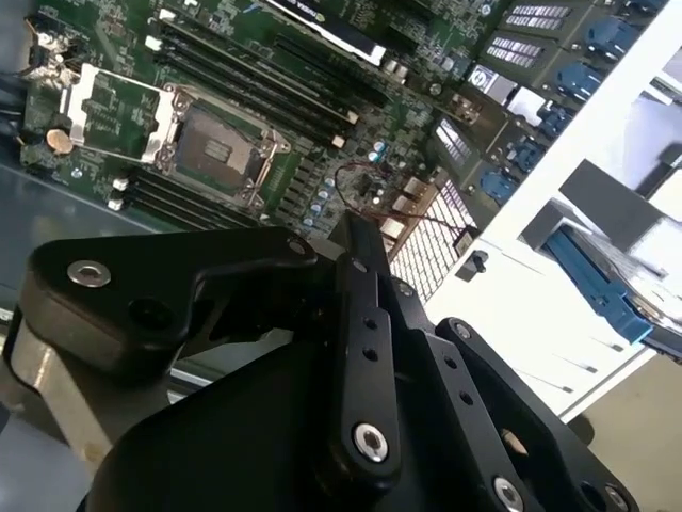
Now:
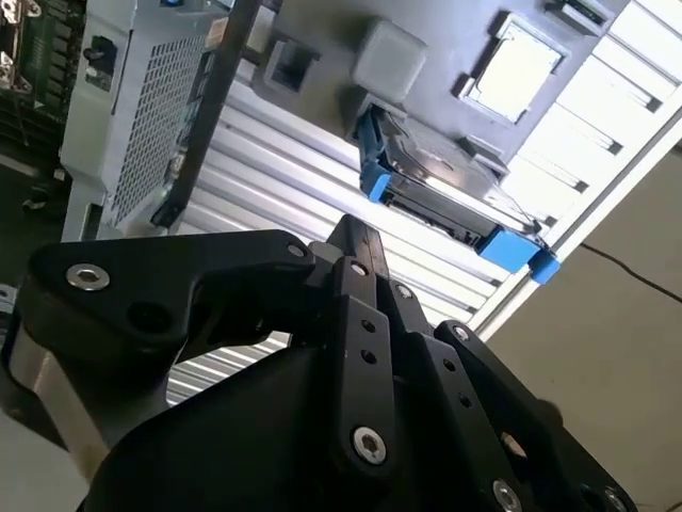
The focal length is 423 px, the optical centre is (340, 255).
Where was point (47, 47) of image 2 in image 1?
[287, 175]
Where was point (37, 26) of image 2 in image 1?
[282, 159]
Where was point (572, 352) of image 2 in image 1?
hidden
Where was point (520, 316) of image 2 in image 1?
hidden
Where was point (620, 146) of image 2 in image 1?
out of view
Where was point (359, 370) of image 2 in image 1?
on the gripper
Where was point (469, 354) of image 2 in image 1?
on the gripper
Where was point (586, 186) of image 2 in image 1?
out of view
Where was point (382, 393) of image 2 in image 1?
on the gripper
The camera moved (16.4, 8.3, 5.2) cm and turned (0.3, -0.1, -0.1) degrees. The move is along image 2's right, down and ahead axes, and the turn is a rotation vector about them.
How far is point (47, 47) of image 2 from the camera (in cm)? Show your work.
Match in image 1: (287, 175)
Lens distortion: small
Without the rotation = (287, 175) rotated by (-0.3, 0.1, 0.1) degrees = (288, 177)
Shift in x = 288 − 47 = 241 px
Pixels from centre = 288 − 340 = -52 px
Depth = (focal length × move right − pixels from centre × move ahead) / shift = (423 × 16.4 − (-52) × 5.2) / 241 = (6937.2 − (-270.4)) / 241 = 7207.6 / 241 = 29.9 cm
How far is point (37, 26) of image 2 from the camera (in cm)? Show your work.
Match in image 1: (282, 159)
Lens distortion: small
Without the rotation = (282, 159) rotated by (-0.3, 0.1, 0.1) degrees = (283, 161)
Shift in x = 283 − 37 = 246 px
Pixels from centre = 283 − 340 = -57 px
Depth = (focal length × move right − pixels from centre × move ahead) / shift = (423 × 16.4 − (-57) × 5.2) / 246 = (6937.2 − (-296.4)) / 246 = 7233.6 / 246 = 29.4 cm
